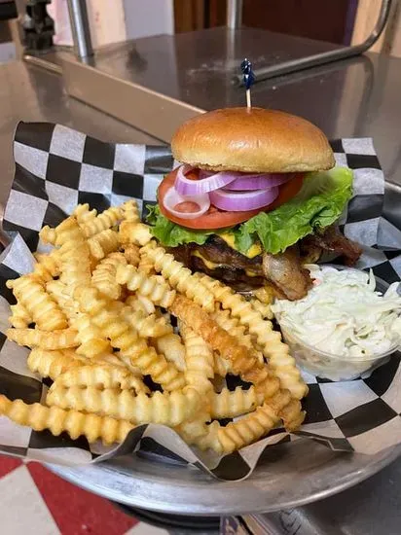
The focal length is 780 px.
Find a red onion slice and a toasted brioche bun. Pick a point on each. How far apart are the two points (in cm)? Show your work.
Red onion slice: pixel (259, 181), depth ≈ 52.0 cm
Toasted brioche bun: pixel (251, 143), depth ≈ 49.6 cm
Offset in the image plane ≈ 2.3 cm
Depth offset = 52.0 - 49.6 = 2.4 cm
Total distance = √(offset in the image plane² + depth offset²) = √(2.3² + 2.4²) = 3.3 cm
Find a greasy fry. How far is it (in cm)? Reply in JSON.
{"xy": [127, 404], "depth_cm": 41.8}
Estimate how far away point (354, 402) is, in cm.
48.0
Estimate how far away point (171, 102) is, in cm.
68.9
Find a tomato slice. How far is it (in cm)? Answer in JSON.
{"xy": [222, 216], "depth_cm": 52.9}
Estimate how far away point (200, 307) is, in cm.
48.4
